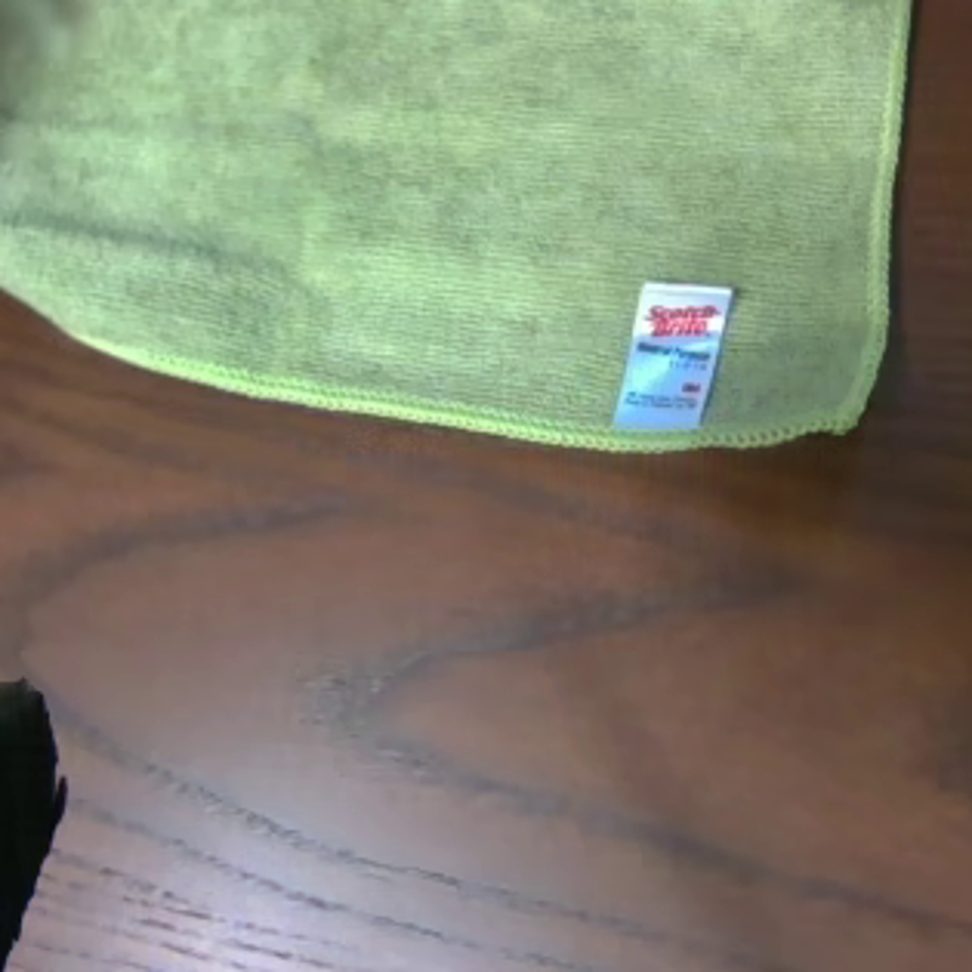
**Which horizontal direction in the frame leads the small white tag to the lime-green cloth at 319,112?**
Left

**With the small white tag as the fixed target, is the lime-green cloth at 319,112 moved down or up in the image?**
Down

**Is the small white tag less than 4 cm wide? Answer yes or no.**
Yes

